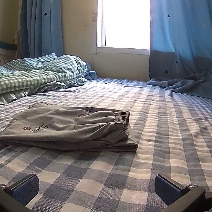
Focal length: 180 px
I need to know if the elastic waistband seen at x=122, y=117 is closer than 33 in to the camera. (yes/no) Yes.
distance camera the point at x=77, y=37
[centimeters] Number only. 159.5
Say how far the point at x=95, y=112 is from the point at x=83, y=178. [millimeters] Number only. 220
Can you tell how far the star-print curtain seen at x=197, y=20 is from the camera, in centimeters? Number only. 126.7
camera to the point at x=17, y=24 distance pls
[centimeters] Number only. 160.0
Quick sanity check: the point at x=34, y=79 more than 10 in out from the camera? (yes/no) Yes.
